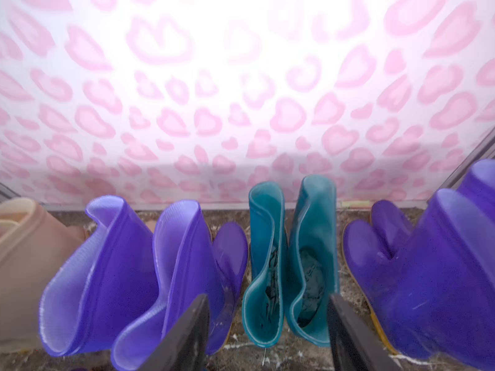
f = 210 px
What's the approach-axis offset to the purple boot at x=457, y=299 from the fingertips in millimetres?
Estimated 89 mm.
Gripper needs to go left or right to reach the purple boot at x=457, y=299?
It's right for the purple boot at x=457, y=299.
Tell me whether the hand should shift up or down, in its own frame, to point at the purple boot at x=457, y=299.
You'd move down.
